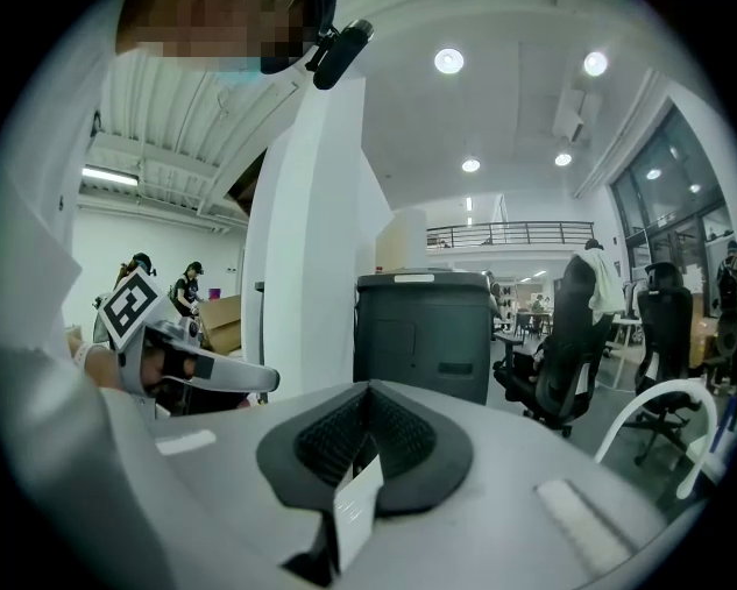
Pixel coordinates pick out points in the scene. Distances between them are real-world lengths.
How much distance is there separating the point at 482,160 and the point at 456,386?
5.774 metres

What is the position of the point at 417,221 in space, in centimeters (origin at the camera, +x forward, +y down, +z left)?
(168.1, -74.9, -49.8)

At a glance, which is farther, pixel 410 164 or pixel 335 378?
pixel 410 164

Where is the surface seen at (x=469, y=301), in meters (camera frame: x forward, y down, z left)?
(0.539, 0.023, -0.338)

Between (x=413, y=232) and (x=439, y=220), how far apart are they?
485.1cm

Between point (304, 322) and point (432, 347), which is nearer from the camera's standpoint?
point (304, 322)

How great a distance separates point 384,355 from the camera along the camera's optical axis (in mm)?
638

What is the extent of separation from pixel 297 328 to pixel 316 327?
5.9cm

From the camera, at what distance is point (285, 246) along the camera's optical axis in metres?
0.479

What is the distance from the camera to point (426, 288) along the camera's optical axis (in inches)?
23.02

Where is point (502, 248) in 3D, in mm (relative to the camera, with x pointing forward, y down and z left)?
(4647, -1464, -4205)

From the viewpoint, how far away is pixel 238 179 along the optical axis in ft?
5.898

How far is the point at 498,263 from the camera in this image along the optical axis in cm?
481.8

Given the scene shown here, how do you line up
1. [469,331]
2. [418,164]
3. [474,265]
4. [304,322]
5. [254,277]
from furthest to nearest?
[474,265], [418,164], [254,277], [469,331], [304,322]

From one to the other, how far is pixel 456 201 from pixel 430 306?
21.038 ft

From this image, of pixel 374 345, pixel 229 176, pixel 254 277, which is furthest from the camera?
pixel 229 176

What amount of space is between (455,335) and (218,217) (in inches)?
148.20

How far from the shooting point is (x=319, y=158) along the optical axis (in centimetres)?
46.0

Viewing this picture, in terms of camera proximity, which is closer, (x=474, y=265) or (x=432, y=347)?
(x=432, y=347)

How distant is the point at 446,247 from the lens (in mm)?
5550

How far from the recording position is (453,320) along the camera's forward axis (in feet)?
1.802

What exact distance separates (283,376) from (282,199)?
56.6 centimetres

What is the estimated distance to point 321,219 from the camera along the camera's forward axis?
1.605 feet
